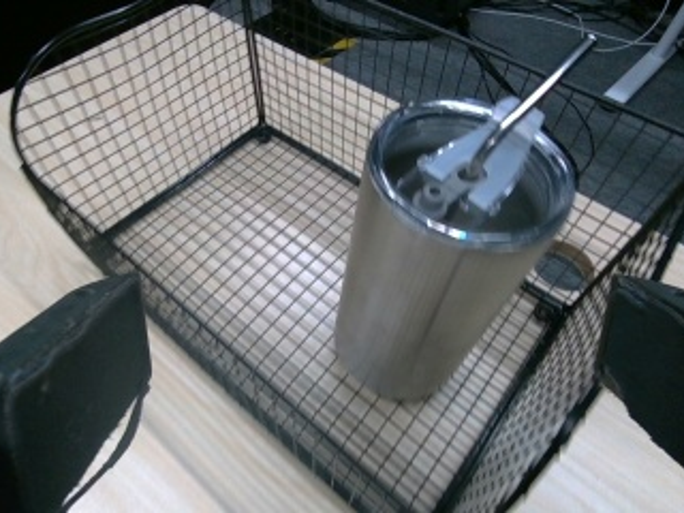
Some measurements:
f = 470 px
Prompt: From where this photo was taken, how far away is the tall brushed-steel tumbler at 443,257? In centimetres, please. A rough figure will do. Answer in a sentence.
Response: The estimated depth of the tall brushed-steel tumbler at 443,257 from the camera is 18 centimetres.

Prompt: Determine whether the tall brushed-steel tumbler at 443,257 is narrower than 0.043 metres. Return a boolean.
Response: False

